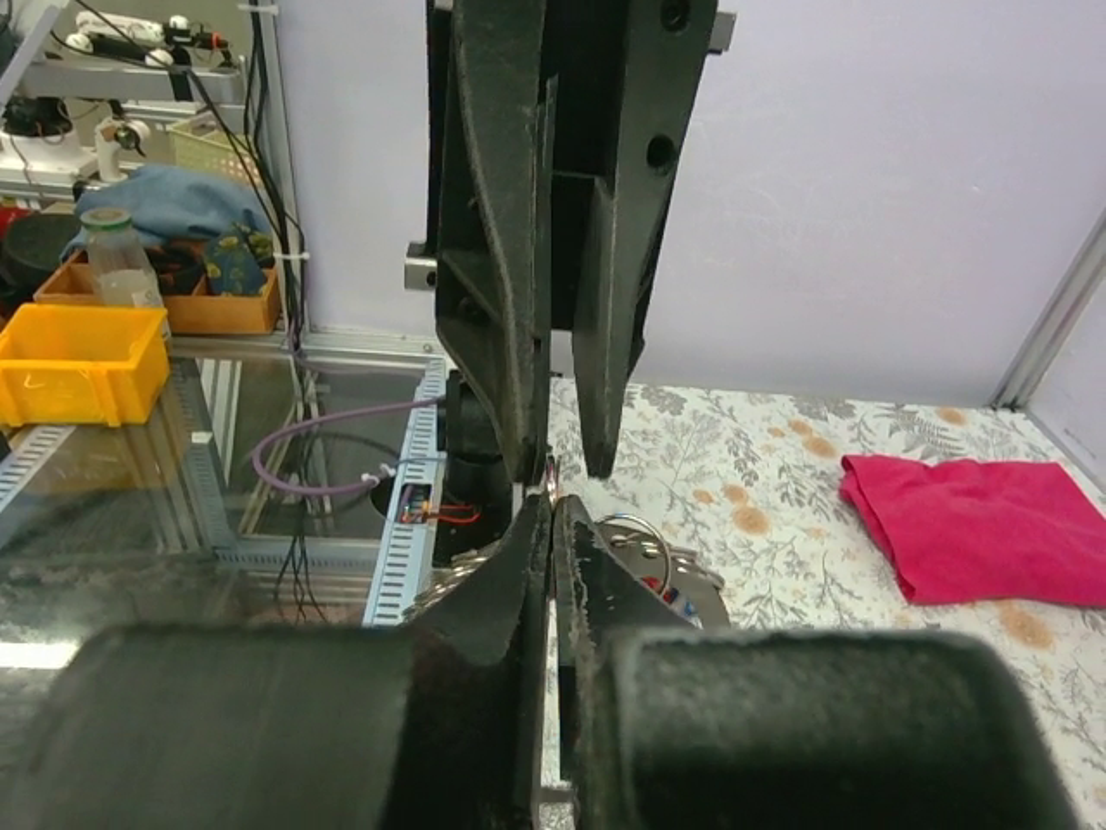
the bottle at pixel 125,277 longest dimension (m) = 0.102
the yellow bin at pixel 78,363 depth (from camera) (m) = 0.646
